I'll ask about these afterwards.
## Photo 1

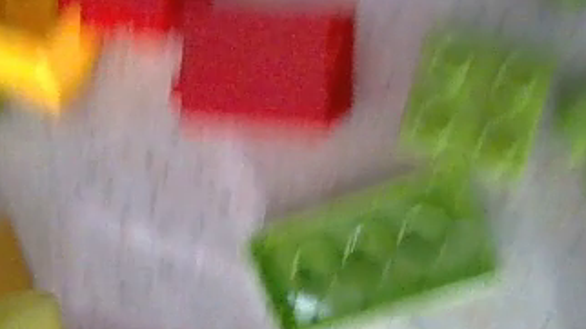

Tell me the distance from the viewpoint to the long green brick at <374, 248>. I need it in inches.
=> about 7.6 inches
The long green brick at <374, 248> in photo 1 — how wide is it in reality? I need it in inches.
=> about 1.3 inches
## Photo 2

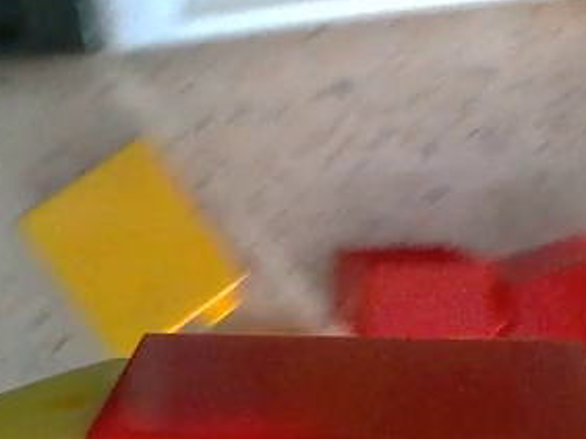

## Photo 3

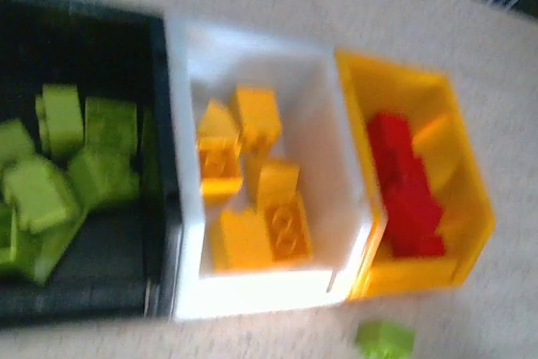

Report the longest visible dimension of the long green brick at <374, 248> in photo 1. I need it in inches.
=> about 2.5 inches
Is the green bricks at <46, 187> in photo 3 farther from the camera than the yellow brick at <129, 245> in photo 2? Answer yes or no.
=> yes
